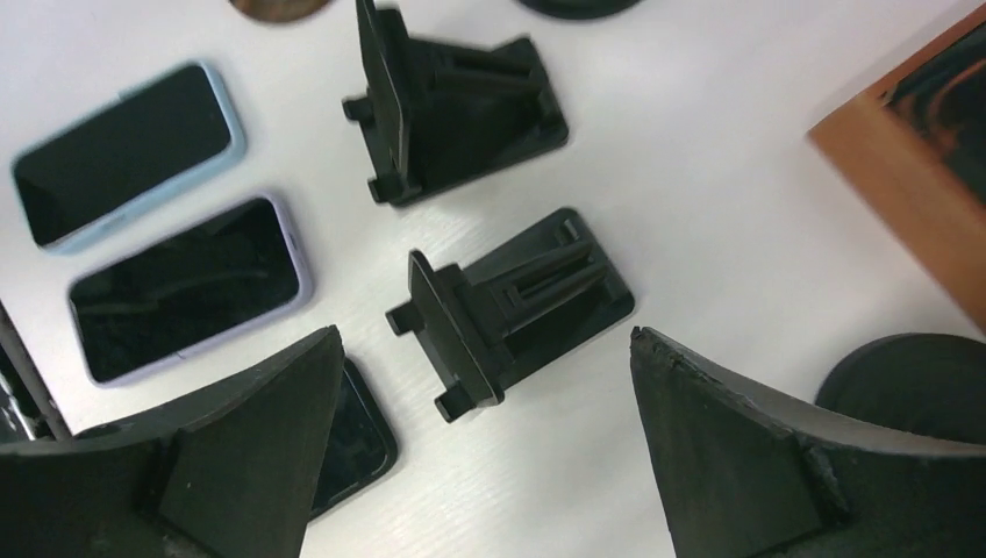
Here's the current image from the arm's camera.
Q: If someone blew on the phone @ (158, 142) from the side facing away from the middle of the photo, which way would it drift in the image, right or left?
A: right
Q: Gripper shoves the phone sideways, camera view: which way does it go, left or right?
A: left
